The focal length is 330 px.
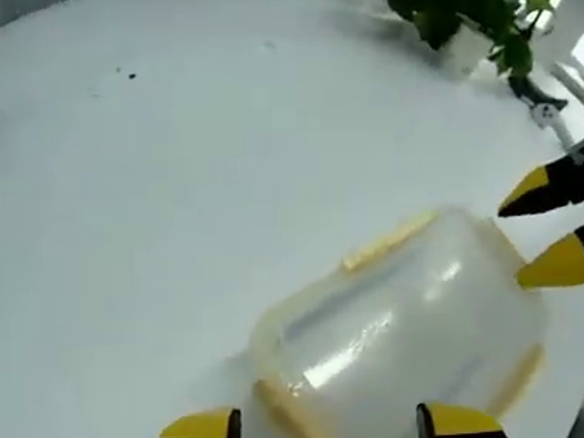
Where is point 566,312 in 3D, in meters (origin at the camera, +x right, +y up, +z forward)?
(0.308, -0.097, 0.262)

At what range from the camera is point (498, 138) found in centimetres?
44.7

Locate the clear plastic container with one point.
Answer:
(401,336)

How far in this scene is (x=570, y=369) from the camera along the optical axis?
0.715 feet

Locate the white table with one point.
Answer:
(57, 193)

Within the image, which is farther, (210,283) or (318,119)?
(318,119)

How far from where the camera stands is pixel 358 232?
0.265m

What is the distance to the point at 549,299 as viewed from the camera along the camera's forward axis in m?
0.268

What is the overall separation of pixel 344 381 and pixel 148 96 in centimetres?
33.8

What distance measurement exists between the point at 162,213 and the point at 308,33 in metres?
0.439

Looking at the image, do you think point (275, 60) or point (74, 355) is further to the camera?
point (275, 60)

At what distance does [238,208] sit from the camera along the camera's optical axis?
0.255 metres

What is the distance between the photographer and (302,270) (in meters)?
0.233

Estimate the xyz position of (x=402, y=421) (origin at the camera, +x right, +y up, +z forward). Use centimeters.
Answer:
(7.1, -13.3, 17.6)

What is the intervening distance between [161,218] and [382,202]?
19.1 centimetres

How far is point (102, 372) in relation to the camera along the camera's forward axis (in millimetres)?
162

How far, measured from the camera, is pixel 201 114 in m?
0.316

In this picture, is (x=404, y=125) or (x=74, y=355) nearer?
(x=74, y=355)

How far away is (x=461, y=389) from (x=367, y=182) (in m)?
0.200
